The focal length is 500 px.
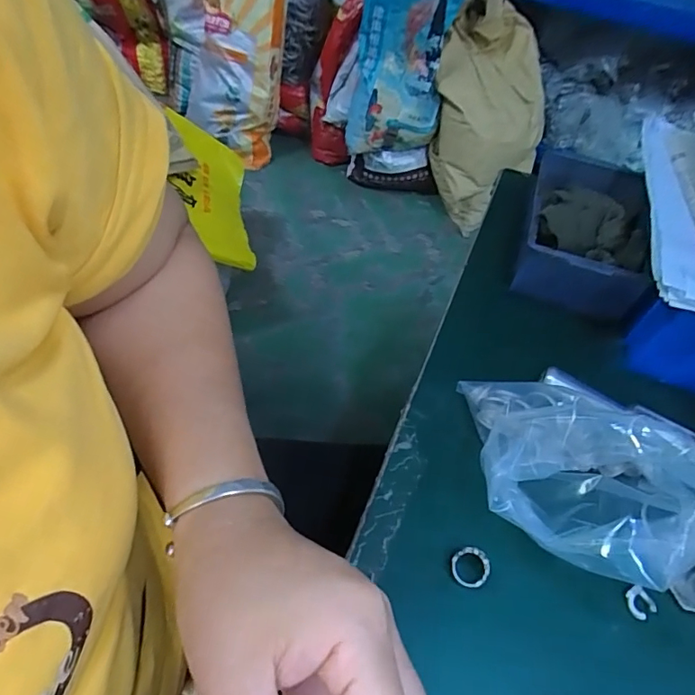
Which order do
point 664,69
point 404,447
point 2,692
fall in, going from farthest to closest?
point 664,69 → point 404,447 → point 2,692

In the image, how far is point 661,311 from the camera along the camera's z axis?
33.6 cm

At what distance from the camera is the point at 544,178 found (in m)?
0.43

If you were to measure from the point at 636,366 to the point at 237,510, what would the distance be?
1.042ft

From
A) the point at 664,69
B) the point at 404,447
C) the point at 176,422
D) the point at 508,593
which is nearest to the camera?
the point at 176,422

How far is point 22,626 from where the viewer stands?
0.15 metres

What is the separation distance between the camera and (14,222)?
142mm

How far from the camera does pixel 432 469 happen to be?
1.043 ft

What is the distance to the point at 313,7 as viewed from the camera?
1861 mm

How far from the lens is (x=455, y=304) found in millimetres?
410

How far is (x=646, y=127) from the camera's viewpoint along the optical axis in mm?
400

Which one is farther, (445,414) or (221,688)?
(445,414)

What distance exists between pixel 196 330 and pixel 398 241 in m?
1.35

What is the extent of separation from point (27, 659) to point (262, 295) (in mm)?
1286

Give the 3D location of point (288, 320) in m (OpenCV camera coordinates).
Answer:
(-0.160, -0.073, 1.348)

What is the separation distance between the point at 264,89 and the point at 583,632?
1.87 m

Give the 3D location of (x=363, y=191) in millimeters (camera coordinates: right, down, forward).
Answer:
(53, -534, 1737)

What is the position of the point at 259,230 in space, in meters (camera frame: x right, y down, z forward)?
(-0.271, -0.361, 1.548)

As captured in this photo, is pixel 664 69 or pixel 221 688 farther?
pixel 664 69

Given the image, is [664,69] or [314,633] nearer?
[314,633]

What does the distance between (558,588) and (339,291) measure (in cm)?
118.1

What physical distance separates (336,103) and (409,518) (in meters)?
1.72

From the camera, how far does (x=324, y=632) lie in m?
0.15
